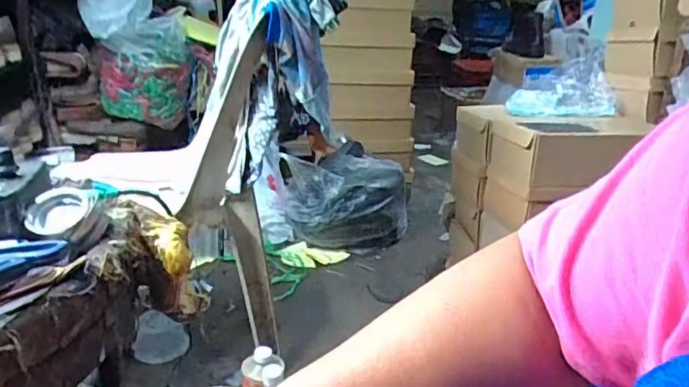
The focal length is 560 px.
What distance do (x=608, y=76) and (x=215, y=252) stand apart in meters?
1.098

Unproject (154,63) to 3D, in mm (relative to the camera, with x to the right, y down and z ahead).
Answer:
(-567, -389, 1664)

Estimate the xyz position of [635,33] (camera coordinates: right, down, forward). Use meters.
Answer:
(0.646, -0.355, 1.240)

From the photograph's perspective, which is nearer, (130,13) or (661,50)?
(661,50)

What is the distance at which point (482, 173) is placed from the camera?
4.074 ft

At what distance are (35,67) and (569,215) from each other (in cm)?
167.7

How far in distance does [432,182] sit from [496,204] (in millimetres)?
998

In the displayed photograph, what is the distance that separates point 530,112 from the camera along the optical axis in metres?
1.206

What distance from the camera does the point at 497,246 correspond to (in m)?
0.330

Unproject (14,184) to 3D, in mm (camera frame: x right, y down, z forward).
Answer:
(-267, -8, 451)

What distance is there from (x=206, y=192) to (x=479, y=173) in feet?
2.052

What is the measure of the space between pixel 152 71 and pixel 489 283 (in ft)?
5.160

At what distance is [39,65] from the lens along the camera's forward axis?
63.25 inches

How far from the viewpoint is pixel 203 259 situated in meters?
1.561

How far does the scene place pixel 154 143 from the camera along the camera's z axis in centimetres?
174.6

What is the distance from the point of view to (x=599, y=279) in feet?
0.851

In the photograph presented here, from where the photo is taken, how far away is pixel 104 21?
5.392 ft

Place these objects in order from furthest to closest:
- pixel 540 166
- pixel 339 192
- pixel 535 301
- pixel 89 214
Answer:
pixel 339 192, pixel 540 166, pixel 89 214, pixel 535 301

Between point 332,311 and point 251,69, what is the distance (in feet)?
2.366

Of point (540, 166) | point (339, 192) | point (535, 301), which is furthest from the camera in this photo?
point (339, 192)

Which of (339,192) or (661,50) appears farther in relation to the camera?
(339,192)

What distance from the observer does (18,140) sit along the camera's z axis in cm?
142.5
